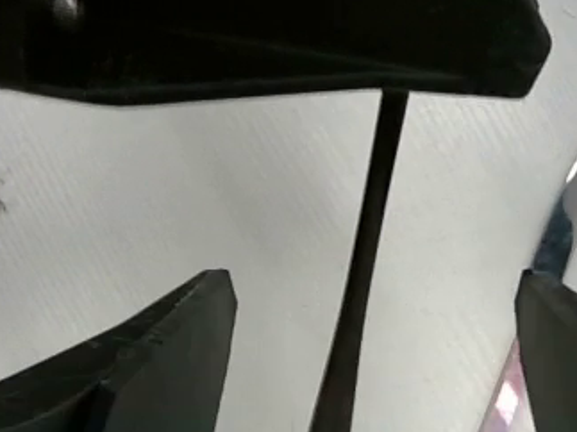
Question: When handing tools across in bottom-to-top image order, which of the pink handle near (510, 391) or the pink-handled knife near (568, 213) passes over last?
Answer: The pink-handled knife

Question: A curtain is raised over the photo from its bottom edge. Which of the pink handle near (510, 391) or the pink-handled knife near (568, 213) gets covered first?
Answer: The pink handle

Question: To approach the pink-handled knife near (568, 213), should a gripper at the image's centre head left or right in the picture?
Answer: Right

Question: Hand placement for shoving the pink-handled knife near (568, 213) away from the gripper: right or left side of it, from the camera's view?
Answer: Left

